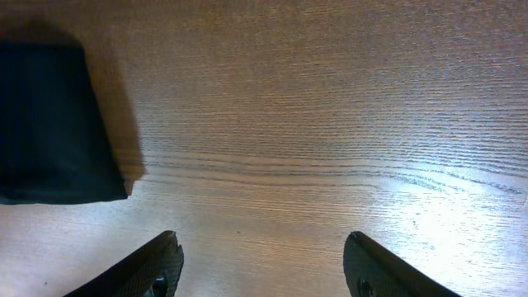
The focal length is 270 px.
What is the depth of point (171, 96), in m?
0.230
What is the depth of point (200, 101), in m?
0.226
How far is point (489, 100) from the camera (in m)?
0.177
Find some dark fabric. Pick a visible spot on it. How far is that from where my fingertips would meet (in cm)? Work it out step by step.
Where the fingertips would meet: at (261, 245), depth ≈ 9.5 cm
Dark fabric: at (59, 170), depth ≈ 25.5 cm
Forward = object depth − fingertip depth = 25.5 − 9.5 = 16.0 cm
Right of the fingertips ≈ -19.4 cm
Down from the fingertips ≈ -1.3 cm
Total distance = √(forward² + right² + down²) = √(16.0² + (-19.4)² + (-1.3)²) = 25.2 cm
